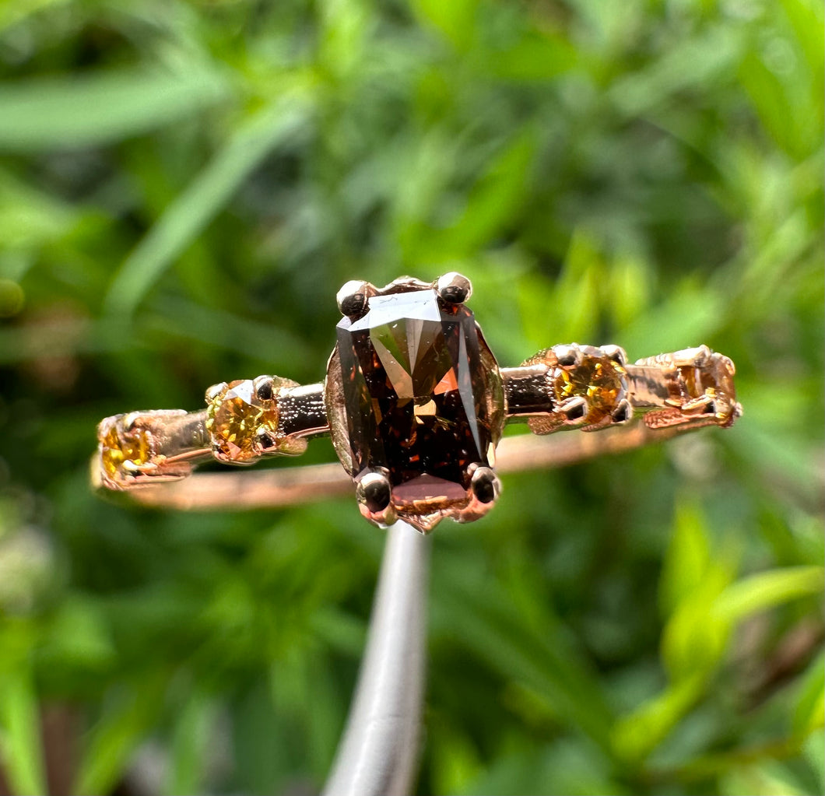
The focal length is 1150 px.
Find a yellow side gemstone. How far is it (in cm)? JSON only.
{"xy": [239, 421], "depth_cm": 3.5}
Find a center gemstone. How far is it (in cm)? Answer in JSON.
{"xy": [416, 398], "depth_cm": 3.3}
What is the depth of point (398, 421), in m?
0.033
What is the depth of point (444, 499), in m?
0.033
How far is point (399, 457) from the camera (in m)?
0.033
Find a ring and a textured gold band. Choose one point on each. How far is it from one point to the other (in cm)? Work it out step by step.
Ring: at (413, 411), depth ≈ 3.3 cm
Textured gold band: at (304, 414), depth ≈ 3.4 cm
Gap across the image ≈ 0.3 cm
Depth gap = 3.4 − 3.3 = 0.1 cm
Straight-line distance = √(gap across the image² + depth gap²) = √(0.3² + 0.1²) = 0.3 cm
